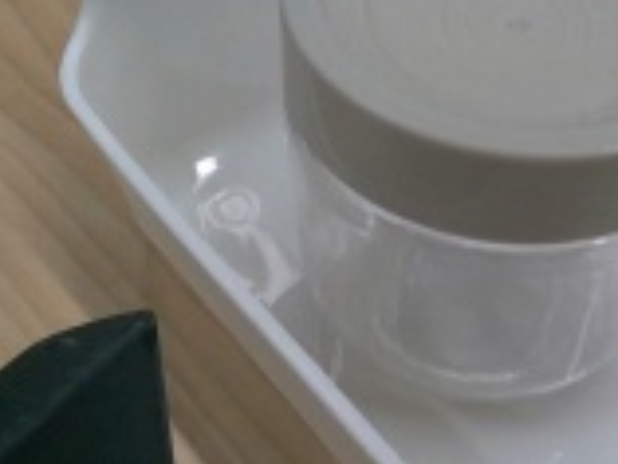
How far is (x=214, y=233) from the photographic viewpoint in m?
0.23

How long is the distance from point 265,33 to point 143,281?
0.07 m

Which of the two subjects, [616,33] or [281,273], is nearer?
[616,33]

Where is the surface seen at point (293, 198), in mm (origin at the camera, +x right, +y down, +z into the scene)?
(-3, -9, 234)

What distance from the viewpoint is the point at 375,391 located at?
0.20 m

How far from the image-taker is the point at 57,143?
10.06 inches

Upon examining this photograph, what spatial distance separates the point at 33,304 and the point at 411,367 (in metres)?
0.10

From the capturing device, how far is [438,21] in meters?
0.14

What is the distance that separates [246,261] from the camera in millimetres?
223

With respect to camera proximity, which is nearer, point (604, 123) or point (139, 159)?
point (604, 123)

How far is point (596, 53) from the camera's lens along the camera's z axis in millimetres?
136

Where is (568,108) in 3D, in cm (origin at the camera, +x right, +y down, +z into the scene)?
(4.0, -1.9, 12.8)

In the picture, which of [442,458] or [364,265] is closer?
[364,265]

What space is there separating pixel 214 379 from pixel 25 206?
0.07 m

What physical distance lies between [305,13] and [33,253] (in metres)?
0.12

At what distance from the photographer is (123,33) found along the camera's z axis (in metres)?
0.21

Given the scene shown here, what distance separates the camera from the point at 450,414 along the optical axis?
18.8 centimetres

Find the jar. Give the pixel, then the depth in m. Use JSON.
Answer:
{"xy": [513, 123], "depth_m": 0.124}
